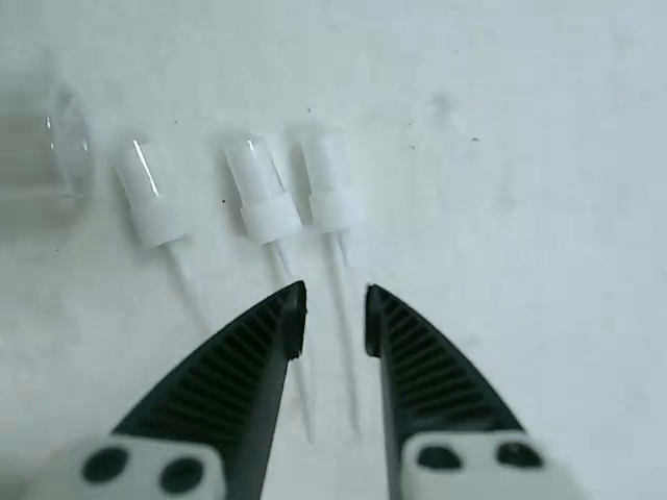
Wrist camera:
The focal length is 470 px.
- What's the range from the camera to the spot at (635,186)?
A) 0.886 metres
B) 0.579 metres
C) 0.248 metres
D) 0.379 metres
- C
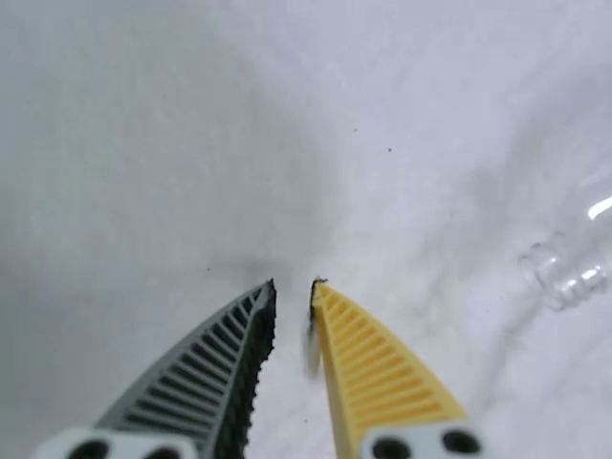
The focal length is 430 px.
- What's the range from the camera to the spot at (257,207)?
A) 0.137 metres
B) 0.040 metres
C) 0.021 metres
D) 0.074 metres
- A
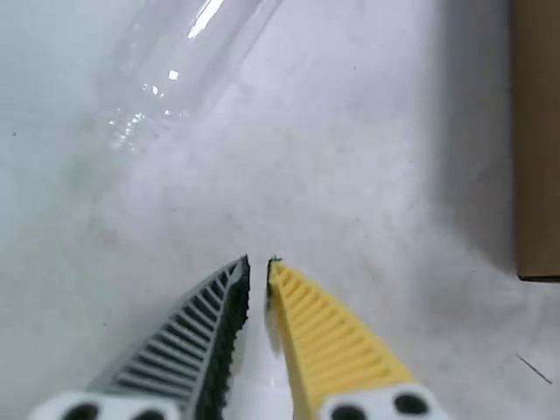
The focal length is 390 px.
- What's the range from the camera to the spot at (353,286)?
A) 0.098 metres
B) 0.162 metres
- B
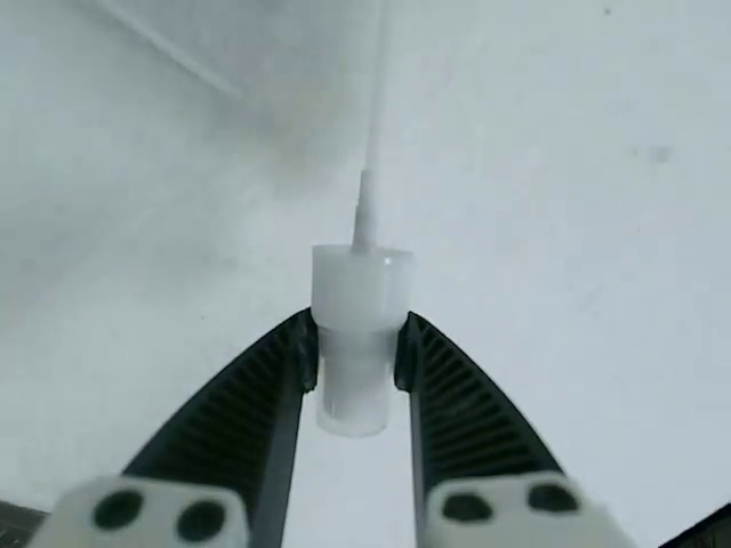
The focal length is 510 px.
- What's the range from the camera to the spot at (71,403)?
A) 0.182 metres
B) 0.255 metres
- A
